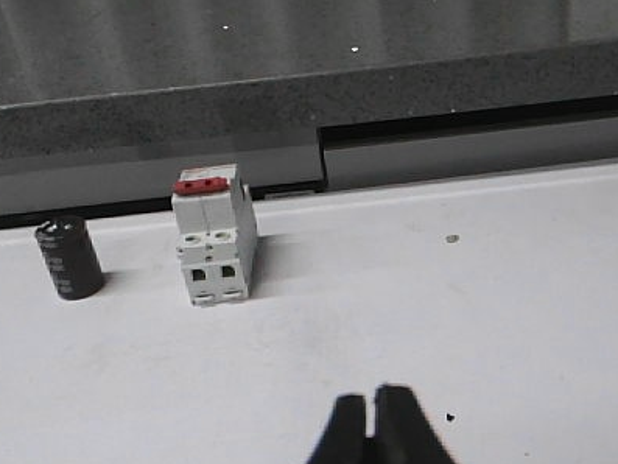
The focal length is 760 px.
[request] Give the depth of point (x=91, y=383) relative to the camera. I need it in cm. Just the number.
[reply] 42.5
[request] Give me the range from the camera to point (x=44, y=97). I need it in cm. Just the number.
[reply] 54.9
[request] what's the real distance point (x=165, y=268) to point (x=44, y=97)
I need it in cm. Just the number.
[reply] 14.8
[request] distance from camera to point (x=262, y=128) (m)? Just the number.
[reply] 0.545
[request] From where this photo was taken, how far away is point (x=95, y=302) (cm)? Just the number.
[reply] 49.7
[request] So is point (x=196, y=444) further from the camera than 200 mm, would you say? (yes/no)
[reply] yes
